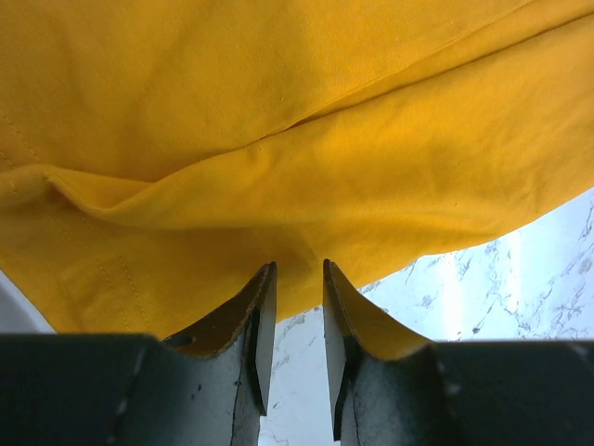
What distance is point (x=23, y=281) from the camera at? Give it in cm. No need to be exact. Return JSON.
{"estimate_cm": 12}
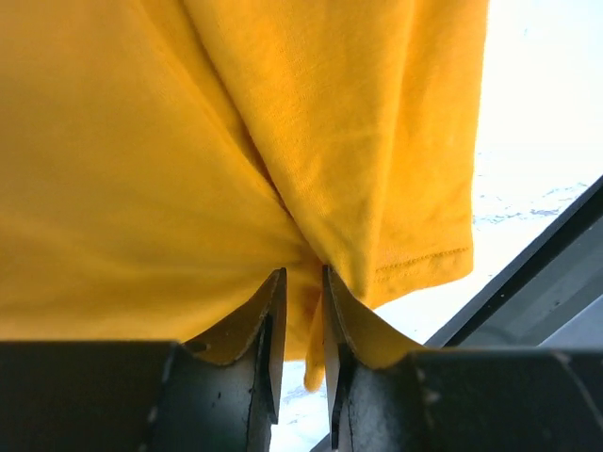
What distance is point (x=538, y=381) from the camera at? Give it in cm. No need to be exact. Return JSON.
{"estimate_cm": 3}
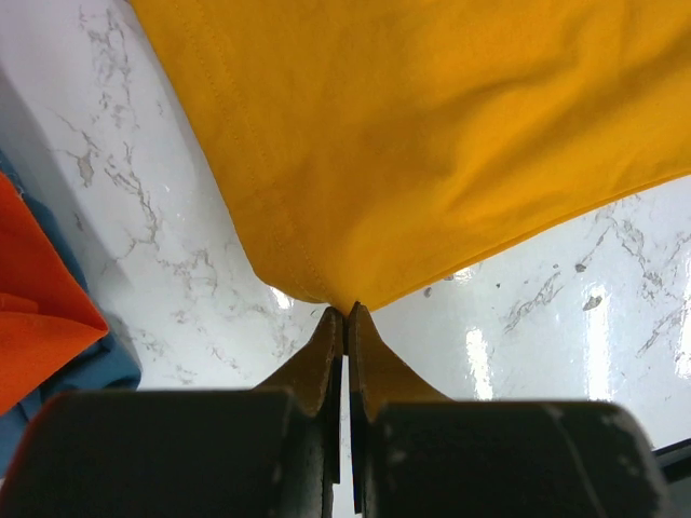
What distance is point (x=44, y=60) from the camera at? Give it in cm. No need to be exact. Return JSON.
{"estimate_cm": 14}
